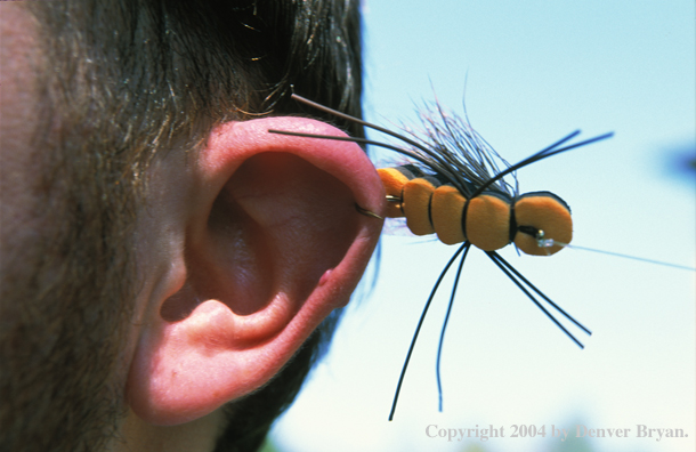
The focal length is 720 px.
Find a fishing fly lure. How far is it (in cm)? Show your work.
Position in the image: (468, 204)
Endpoints: (293, 95), (588, 331)
Size in the image = √((588 − 293)² + (331 − 95)²) = 378 px
Actual size ≈ 6.9 cm
Depth = focal length × actual size ÷ size in the image = 720 × 6.9 ÷ 378 = 13.1 cm
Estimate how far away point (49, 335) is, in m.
0.110
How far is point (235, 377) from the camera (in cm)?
12.6
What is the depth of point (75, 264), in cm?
11.2
